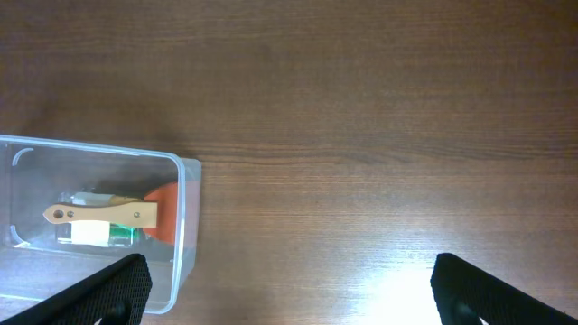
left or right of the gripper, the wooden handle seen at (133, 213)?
Left
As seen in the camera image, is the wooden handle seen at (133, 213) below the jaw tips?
No
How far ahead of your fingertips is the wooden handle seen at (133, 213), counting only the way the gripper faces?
250 mm
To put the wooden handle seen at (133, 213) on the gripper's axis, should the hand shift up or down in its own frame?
Down
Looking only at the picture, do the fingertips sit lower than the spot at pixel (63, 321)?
No
